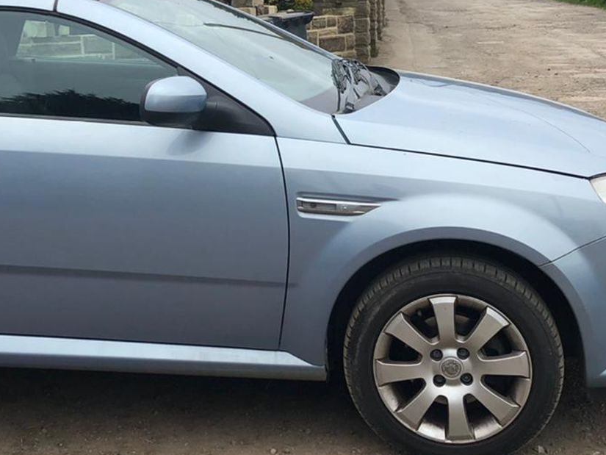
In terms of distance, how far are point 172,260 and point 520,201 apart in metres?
1.09

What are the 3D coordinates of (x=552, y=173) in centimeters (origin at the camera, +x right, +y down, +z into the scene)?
(78, -18, 360)

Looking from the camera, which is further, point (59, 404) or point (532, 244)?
point (59, 404)

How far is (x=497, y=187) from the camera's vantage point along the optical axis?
3.53 meters

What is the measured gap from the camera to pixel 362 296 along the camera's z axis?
11.8ft

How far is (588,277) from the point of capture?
3.54 meters

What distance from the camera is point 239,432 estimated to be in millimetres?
3903

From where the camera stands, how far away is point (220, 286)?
3.59 meters

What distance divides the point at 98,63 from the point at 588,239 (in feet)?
5.47

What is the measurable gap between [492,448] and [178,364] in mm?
1012

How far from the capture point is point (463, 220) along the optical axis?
3457 mm

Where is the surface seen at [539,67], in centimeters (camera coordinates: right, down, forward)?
(316, -216, 1527)

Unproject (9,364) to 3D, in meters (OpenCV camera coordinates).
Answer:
(-0.98, 0.46, 3.71)

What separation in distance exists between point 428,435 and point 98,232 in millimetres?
1213

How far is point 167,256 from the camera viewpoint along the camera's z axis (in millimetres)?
3563

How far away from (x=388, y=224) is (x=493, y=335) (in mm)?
460

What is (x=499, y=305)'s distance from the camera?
3.51m

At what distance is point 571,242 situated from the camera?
3.52 m

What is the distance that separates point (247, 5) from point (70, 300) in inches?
301
